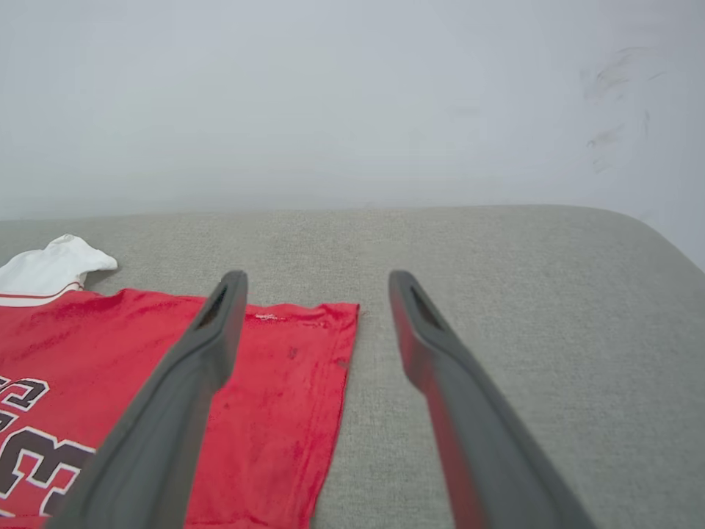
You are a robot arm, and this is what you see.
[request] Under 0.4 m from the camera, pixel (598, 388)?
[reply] Yes
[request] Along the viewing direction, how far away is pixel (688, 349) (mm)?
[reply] Approximately 286 mm
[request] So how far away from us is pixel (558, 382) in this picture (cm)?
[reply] Approximately 26.1 cm
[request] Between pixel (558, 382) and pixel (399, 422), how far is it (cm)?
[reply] Approximately 11.6 cm
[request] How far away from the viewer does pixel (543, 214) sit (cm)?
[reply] Approximately 44.4 cm
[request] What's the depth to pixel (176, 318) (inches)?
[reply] Approximately 11.6 in
